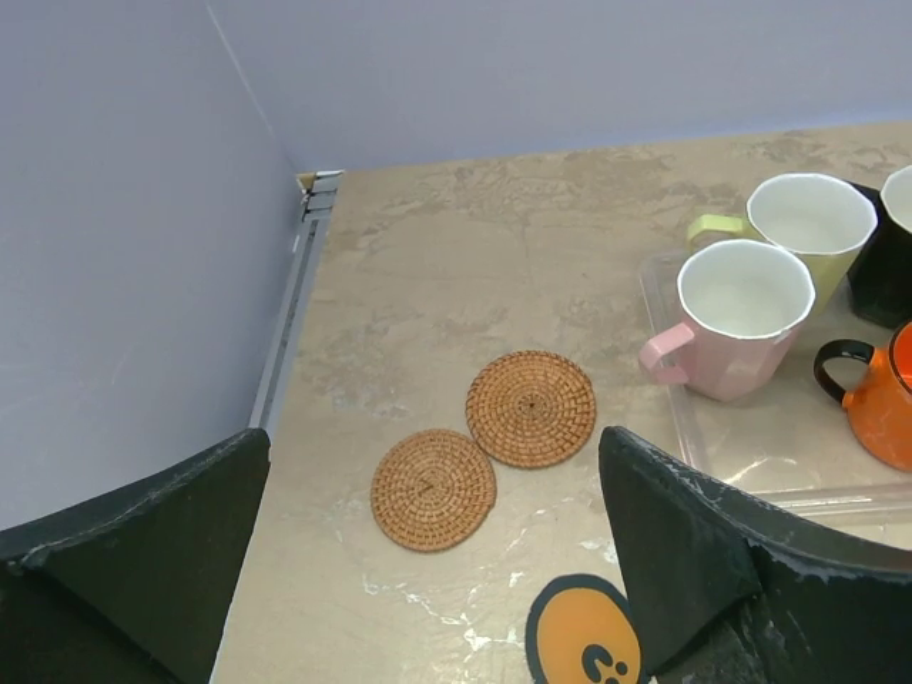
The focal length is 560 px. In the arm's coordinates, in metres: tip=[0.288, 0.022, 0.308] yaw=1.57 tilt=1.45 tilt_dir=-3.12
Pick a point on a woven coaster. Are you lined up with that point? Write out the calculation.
Woven coaster: pixel (530, 406)
Spot straight below the gripper: (521, 622)
Gap right in the picture ~ 0.020 m
Gap up in the picture ~ 0.163 m
Picture right, in the arm's axes = (cos(yaw), sin(yaw)) = (cos(1.57), sin(1.57)) = (0.001, 1.000)
Picture up, in the arm's axes = (-sin(yaw), cos(yaw)) = (-1.000, 0.001)
Move = gap right * picture right + gap up * picture up = 0.020 * (0.001, 1.000) + 0.163 * (-1.000, 0.001) = (-0.163, 0.020) m
Goal = tip + move = (0.288, 0.022) + (-0.163, 0.020) = (0.125, 0.042) m
Distance to move = sqrt((-0.163)**2 + 0.020**2) = 0.164 m
Lined up (within 0.02 m)? 0.164 >= 0.02, so no
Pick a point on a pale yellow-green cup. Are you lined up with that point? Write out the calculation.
Pale yellow-green cup: pixel (812, 214)
Spot straight below the gripper: (521, 622)
Gap right in the picture ~ 0.245 m
Gap up in the picture ~ 0.250 m
Picture right, in the arm's axes = (cos(yaw), sin(yaw)) = (cos(1.57), sin(1.57)) = (0.001, 1.000)
Picture up, in the arm's axes = (-sin(yaw), cos(yaw)) = (-1.000, 0.001)
Move = gap right * picture right + gap up * picture up = 0.245 * (0.001, 1.000) + 0.250 * (-1.000, 0.001) = (-0.250, 0.245) m
Goal = tip + move = (0.288, 0.022) + (-0.250, 0.245) = (0.038, 0.267) m
Distance to move = sqrt((-0.250)**2 + 0.245**2) = 0.350 m
Lined up (within 0.02 m)? 0.350 >= 0.02, so no
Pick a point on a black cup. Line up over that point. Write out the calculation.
Black cup: pixel (881, 270)
Spot straight below the gripper: (521, 622)
Gap right in the picture ~ 0.294 m
Gap up in the picture ~ 0.218 m
Picture right, in the arm's axes = (cos(yaw), sin(yaw)) = (cos(1.57), sin(1.57)) = (0.001, 1.000)
Picture up, in the arm's axes = (-sin(yaw), cos(yaw)) = (-1.000, 0.001)
Move = gap right * picture right + gap up * picture up = 0.294 * (0.001, 1.000) + 0.218 * (-1.000, 0.001) = (-0.218, 0.294) m
Goal = tip + move = (0.288, 0.022) + (-0.218, 0.294) = (0.070, 0.316) m
Distance to move = sqrt((-0.218)**2 + 0.294**2) = 0.366 m
Lined up before the move (within 0.02 m)? 0.366 >= 0.02, so no
